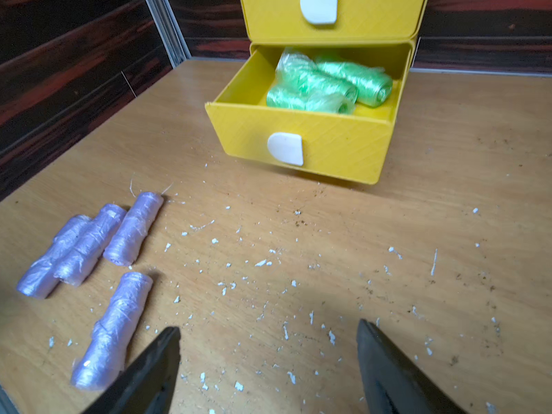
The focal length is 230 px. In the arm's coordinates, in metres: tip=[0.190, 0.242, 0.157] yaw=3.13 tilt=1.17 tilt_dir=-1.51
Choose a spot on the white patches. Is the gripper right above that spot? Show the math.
White patches: at (263, 263)
Going straight down, the gripper lands at: (294, 380)
Gap right in the image ≈ -0.028 m
Gap up in the image ≈ 0.110 m
Image right, in the arm's axes = (cos(yaw), sin(yaw)) = (cos(3.13), sin(3.13)) = (-1.000, 0.012)
Image up, in the arm's axes = (-sin(yaw), cos(yaw)) = (-0.012, -1.000)
Move = gap right · image right + gap up · image up = -0.028 · (-1.000, 0.012) + 0.110 · (-0.012, -1.000) = (0.027, -0.110) m
Goal = tip + move = (0.190, 0.242) + (0.027, -0.110) = (0.217, 0.132) m
Distance to move = √(0.027² + (-0.110)²) = 0.113 m
Lined up (within 0.02 m)? 0.113 ≥ 0.02, so no
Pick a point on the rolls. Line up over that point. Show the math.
Rolls: at (329, 87)
Going straight down, the gripper lands at: (294, 380)
Gap right in the image ≈ 0.070 m
Gap up in the image ≈ 0.250 m
Image right, in the arm's axes = (cos(yaw), sin(yaw)) = (cos(3.13), sin(3.13)) = (-1.000, 0.012)
Image up, in the arm's axes = (-sin(yaw), cos(yaw)) = (-0.012, -1.000)
Move = gap right · image right + gap up · image up = 0.070 · (-1.000, 0.012) + 0.250 · (-0.012, -1.000) = (-0.073, -0.249) m
Goal = tip + move = (0.190, 0.242) + (-0.073, -0.249) = (0.117, -0.007) m
Distance to move = √((-0.073)² + (-0.249)²) = 0.259 m
Lined up before the move (within 0.02 m)? 0.259 ≥ 0.02, so no
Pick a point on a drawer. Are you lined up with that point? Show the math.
Drawer: at (340, 143)
Going straight down, the gripper lands at: (294, 380)
Gap right in the image ≈ 0.063 m
Gap up in the image ≈ 0.154 m
Image right, in the arm's axes = (cos(yaw), sin(yaw)) = (cos(3.13), sin(3.13)) = (-1.000, 0.012)
Image up, in the arm's axes = (-sin(yaw), cos(yaw)) = (-0.012, -1.000)
Move = gap right · image right + gap up · image up = 0.063 · (-1.000, 0.012) + 0.154 · (-0.012, -1.000) = (-0.065, -0.153) m
Goal = tip + move = (0.190, 0.242) + (-0.065, -0.153) = (0.125, 0.089) m
Distance to move = √((-0.065)² + (-0.153)²) = 0.166 m
Lined up (within 0.02 m)? 0.166 ≥ 0.02, so no
